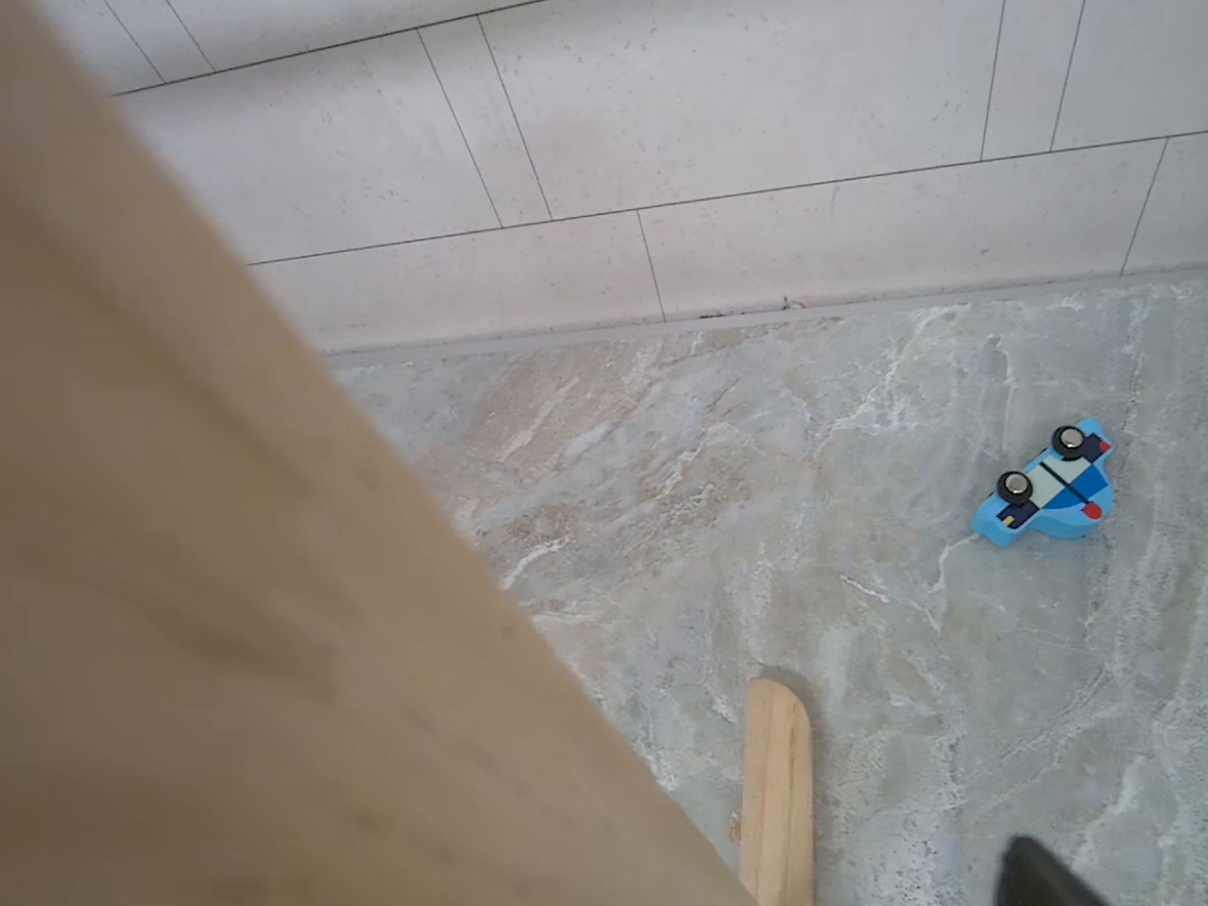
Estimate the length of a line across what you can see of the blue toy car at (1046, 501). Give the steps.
Physical span ≈ 7.7 cm
Endpoints: (996, 544), (1112, 447)
Span in the image = sqrt((1112 - 996)^2 + (544 - 447)^2) = 151 px
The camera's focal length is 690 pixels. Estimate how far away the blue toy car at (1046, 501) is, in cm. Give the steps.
Distance = focal length * physical span / span in the image = 690 * 7.7 / 151 = 35.2 cm
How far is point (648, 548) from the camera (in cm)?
40.7
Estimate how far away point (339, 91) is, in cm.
40.5
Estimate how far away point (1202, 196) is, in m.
0.413
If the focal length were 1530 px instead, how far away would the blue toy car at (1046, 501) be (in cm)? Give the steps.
Distance = focal length * physical span / span in the image = 1530 * 7.7 / 151 = 78.0 cm
